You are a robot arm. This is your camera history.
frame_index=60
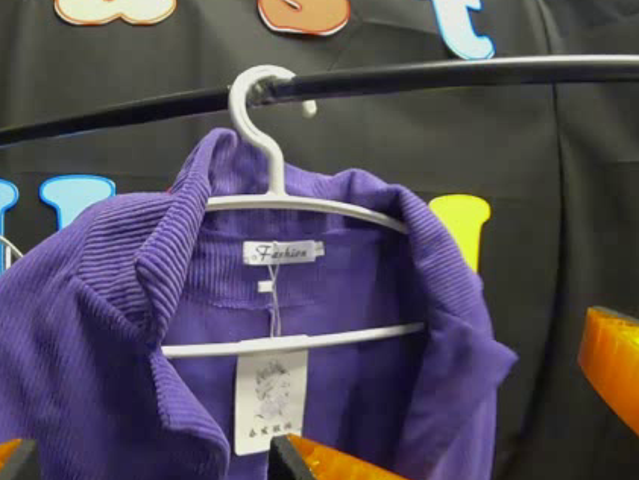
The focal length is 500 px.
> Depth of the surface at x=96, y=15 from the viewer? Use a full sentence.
The distance between the lens and the surface at x=96, y=15 is 0.751 metres.
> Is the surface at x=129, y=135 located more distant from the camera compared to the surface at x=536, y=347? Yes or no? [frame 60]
No.
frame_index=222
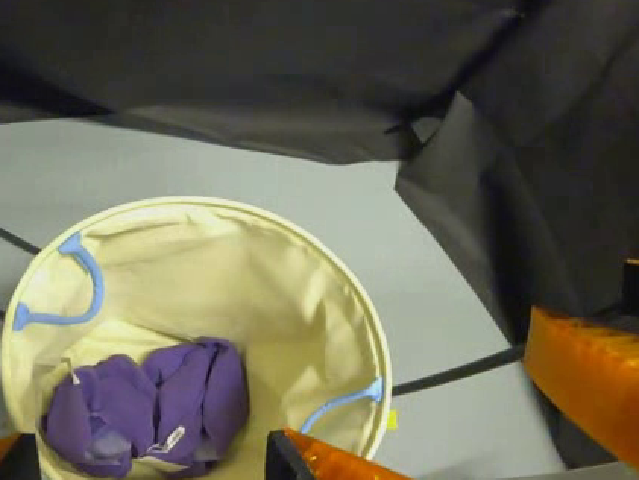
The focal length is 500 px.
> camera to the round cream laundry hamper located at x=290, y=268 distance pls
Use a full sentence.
From the lens, the round cream laundry hamper located at x=290, y=268 is about 0.556 metres away.
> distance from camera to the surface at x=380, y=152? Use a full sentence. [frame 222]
The camera is separated from the surface at x=380, y=152 by 1.198 metres.
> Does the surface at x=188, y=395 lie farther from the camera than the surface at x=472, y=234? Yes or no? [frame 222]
No.
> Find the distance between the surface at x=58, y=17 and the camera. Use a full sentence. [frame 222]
The z-distance from the camera to the surface at x=58, y=17 is 0.590 metres.
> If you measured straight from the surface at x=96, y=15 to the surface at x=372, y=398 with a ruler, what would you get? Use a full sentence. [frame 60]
Measured point to point, the surface at x=96, y=15 and the surface at x=372, y=398 are 0.856 metres apart.
